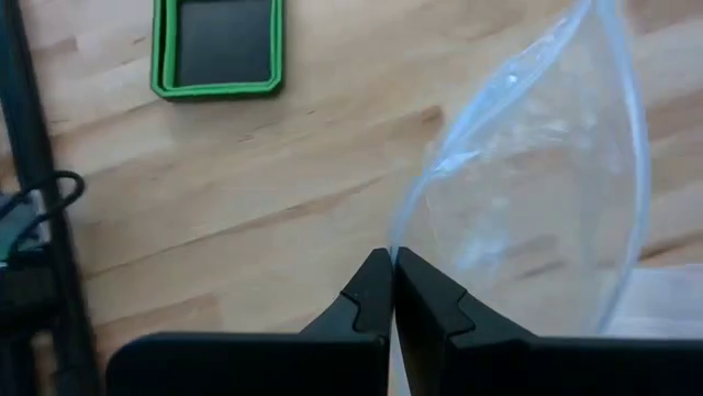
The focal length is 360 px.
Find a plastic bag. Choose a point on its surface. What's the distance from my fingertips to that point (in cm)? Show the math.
Where the fingertips would meet: pixel (387, 263), depth ≈ 11.0 cm
Plastic bag: pixel (523, 215), depth ≈ 28.8 cm
Ahead = object depth - fingertip depth = 28.8 - 11.0 = 17.8 cm
Right of the fingertips ≈ 12.7 cm
Down from the fingertips ≈ -0.8 cm
Straight-line distance = √(ahead² + right² + down²) = √(17.8² + 12.7² + (-0.8)²) = 21.9 cm
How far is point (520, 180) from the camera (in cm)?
29.0
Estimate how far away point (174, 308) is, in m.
0.297
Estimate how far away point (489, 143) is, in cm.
29.5
